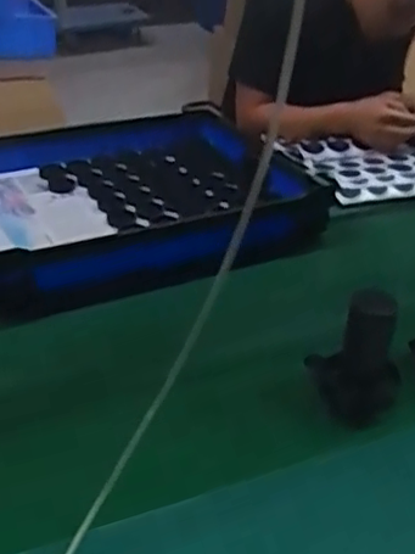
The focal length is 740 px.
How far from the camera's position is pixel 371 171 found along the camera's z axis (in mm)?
1547

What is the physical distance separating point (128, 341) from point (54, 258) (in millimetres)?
171

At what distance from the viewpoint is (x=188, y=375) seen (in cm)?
106.4

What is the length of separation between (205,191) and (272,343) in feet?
1.575

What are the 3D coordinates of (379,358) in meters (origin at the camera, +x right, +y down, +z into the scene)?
(0.210, 0.101, 0.921)

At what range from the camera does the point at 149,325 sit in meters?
1.159

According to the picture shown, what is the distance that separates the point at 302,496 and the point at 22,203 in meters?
0.809

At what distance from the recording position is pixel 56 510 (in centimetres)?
72.6

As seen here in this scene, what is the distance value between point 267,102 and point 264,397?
98.4 cm

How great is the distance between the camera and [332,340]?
107.4 cm

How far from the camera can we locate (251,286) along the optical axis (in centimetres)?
128.5

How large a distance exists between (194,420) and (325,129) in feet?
2.996

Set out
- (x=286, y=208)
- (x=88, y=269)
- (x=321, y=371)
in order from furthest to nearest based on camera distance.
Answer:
(x=286, y=208)
(x=88, y=269)
(x=321, y=371)

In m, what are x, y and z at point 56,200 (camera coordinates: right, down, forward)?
(-0.286, -0.144, 1.405)

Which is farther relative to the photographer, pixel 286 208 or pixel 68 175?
pixel 68 175

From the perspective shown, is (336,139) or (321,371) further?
(336,139)

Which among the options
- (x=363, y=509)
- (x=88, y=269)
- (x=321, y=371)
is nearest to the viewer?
(x=363, y=509)

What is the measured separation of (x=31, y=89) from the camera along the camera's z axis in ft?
8.770

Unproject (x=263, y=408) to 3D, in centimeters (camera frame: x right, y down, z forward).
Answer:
(7.6, 18.0, 100.9)

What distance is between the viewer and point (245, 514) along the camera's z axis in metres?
0.797

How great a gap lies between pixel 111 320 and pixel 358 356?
15.94 inches

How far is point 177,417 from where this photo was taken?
39.65 inches

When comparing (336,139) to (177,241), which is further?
(336,139)
